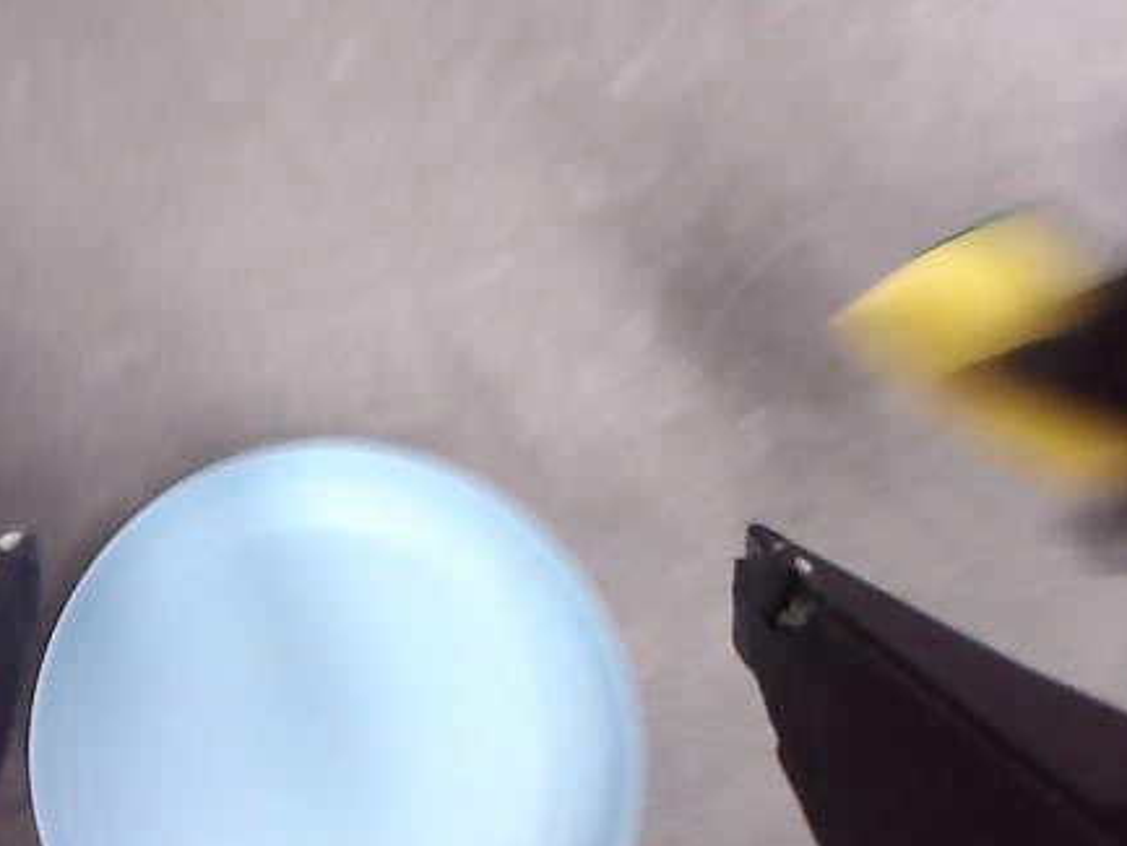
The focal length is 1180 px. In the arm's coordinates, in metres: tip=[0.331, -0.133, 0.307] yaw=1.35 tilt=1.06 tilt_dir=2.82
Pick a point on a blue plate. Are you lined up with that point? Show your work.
Blue plate: at (337, 727)
Going straight down, the gripper lands: below the picture
Error right in the picture ≈ 0.032 m
Error up in the picture ≈ 0.095 m
Picture right, in the arm's axes = (cos(yaw), sin(yaw)) = (cos(1.35), sin(1.35)) = (0.219, 0.976)
Picture up, in the arm's axes = (-sin(yaw), cos(yaw)) = (-0.976, 0.219)
Move = error right · picture right + error up · picture up = 0.032 · (0.219, 0.976) + 0.095 · (-0.976, 0.219) = (-0.086, 0.052) m
Target = tip + move = (0.331, -0.133) + (-0.086, 0.052) = (0.245, -0.081) m
Length of the move = √((-0.086)² + 0.052²) = 0.100 m
Lined up (within 0.02 m)? 0.100 ≥ 0.02, so no
